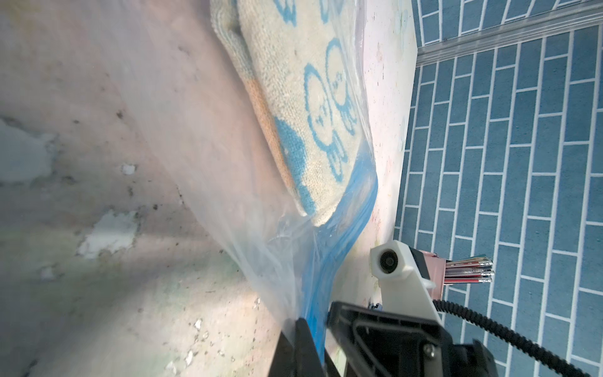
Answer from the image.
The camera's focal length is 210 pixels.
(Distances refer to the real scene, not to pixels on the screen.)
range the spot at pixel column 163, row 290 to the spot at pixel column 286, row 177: 0.087 m
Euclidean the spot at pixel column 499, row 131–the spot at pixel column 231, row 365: 0.707 m
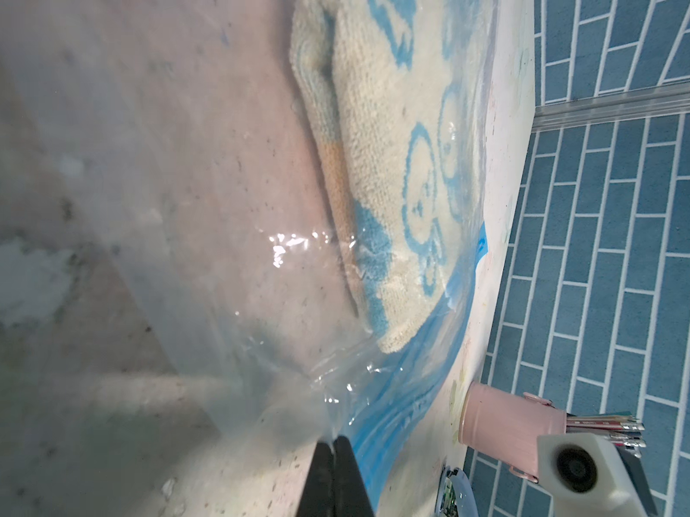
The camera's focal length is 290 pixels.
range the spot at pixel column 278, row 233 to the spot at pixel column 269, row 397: 0.056 m
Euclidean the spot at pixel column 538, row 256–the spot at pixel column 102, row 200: 0.678 m
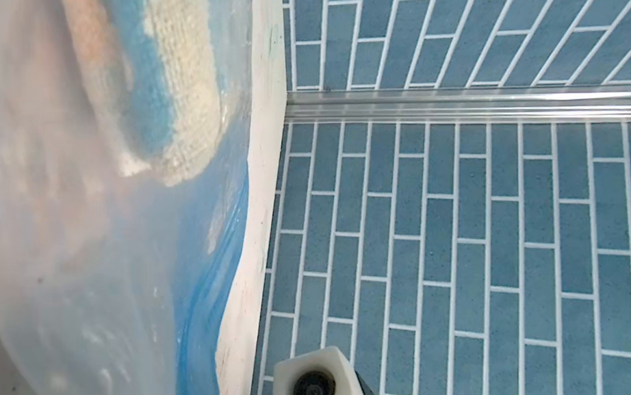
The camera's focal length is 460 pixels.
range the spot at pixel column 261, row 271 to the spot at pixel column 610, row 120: 0.526 m
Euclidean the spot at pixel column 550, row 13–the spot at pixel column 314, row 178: 0.320 m
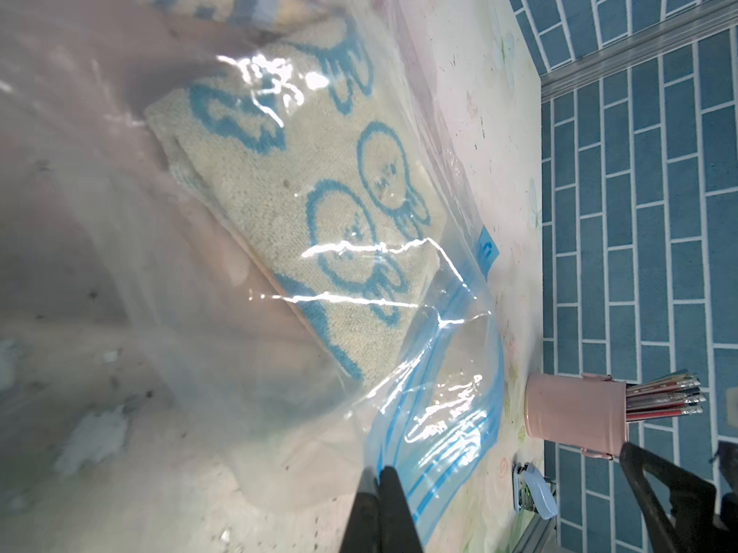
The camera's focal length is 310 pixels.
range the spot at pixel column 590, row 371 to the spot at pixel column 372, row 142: 0.570 m
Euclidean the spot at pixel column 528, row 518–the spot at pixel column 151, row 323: 0.547 m
